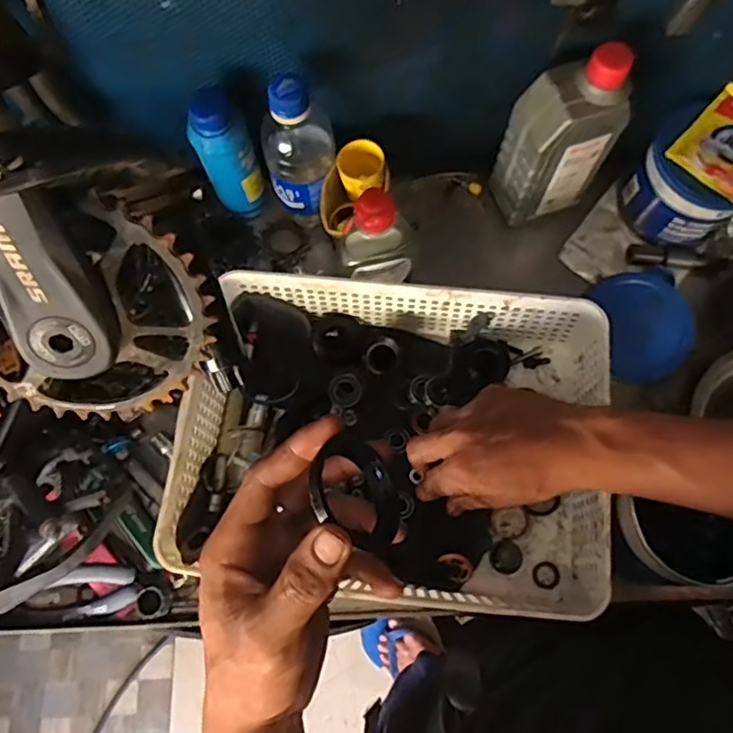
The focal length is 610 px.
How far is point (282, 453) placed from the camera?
31.0 cm

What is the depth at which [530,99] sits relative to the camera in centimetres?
49.3

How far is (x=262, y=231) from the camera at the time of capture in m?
0.62

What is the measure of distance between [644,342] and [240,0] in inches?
17.66

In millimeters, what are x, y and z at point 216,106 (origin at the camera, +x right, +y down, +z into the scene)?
(-117, -202, 475)

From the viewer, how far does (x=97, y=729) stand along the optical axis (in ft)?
4.07

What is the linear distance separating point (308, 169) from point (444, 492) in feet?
0.96

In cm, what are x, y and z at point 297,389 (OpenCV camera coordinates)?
(-6.2, 2.1, 54.5)

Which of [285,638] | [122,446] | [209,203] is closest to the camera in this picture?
[285,638]

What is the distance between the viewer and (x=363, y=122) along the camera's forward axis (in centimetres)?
54.8

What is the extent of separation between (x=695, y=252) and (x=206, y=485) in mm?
506

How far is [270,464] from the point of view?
0.31 meters

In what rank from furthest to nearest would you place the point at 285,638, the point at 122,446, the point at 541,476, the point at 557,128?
the point at 122,446, the point at 557,128, the point at 541,476, the point at 285,638

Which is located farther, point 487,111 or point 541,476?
point 487,111

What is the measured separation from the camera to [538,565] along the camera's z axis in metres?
0.51

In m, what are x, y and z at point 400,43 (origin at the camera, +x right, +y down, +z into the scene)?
(0.027, -0.260, 0.491)

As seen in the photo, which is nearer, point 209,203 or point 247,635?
point 247,635

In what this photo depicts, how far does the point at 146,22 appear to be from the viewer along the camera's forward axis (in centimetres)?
44.6

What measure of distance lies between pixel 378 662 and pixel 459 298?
0.99m

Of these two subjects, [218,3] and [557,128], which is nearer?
[218,3]

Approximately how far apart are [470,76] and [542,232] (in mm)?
176

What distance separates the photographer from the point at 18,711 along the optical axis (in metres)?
1.25

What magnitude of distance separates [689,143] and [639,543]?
342 millimetres
